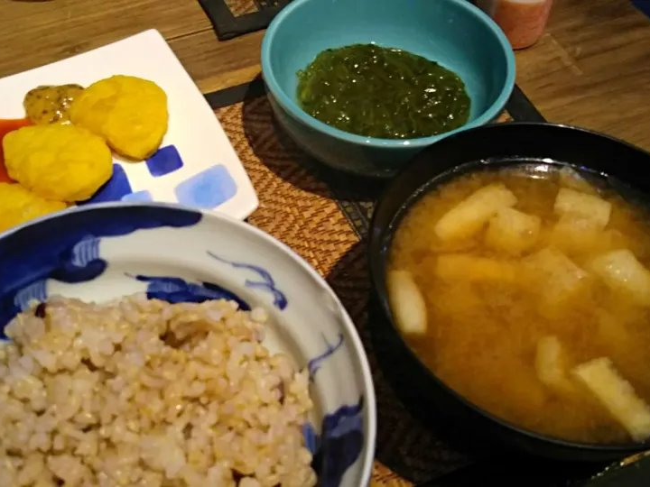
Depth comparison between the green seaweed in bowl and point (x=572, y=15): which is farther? point (x=572, y=15)
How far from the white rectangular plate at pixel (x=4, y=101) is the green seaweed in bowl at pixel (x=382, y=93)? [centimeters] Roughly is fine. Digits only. 17
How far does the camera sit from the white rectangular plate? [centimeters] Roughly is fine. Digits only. 43
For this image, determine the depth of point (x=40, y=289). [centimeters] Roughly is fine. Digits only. 36
